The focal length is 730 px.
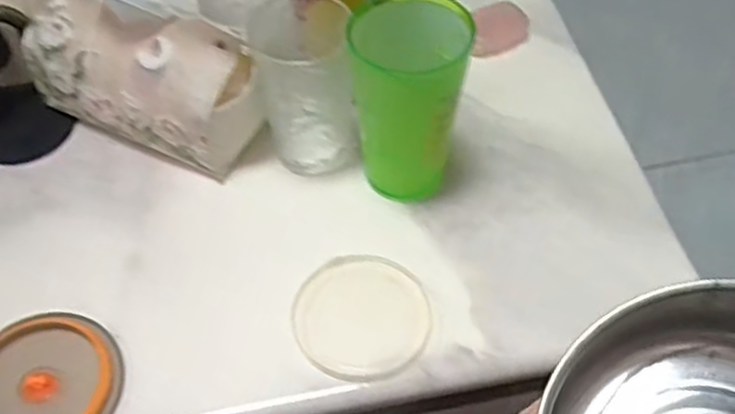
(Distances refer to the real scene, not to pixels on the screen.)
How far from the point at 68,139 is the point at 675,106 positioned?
1029mm

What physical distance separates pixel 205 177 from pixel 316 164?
93 mm

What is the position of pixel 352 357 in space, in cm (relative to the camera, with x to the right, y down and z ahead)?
(-1.1, 10.7, 50.3)

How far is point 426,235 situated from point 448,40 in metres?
0.152

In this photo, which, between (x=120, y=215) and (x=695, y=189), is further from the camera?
(x=695, y=189)

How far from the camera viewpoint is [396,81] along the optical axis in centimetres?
50.3

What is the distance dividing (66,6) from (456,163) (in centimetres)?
34.5

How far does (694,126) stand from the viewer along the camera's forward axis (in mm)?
1257

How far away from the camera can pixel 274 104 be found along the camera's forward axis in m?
0.557

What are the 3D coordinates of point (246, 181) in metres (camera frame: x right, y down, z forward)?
(-0.101, -0.019, 0.609)

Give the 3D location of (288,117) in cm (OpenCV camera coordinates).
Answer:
(-6.1, -6.7, 56.6)

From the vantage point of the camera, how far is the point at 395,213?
0.586 meters

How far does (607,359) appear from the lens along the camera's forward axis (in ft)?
0.661

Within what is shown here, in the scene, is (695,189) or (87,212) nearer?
(87,212)

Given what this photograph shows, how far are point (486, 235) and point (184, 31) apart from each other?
0.909 ft

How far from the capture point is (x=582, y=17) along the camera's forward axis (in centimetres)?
141.2

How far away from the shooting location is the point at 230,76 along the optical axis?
55.9 centimetres

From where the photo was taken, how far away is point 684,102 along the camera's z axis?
4.239ft

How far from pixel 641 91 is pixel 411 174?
88.9cm

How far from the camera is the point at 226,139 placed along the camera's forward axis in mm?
588
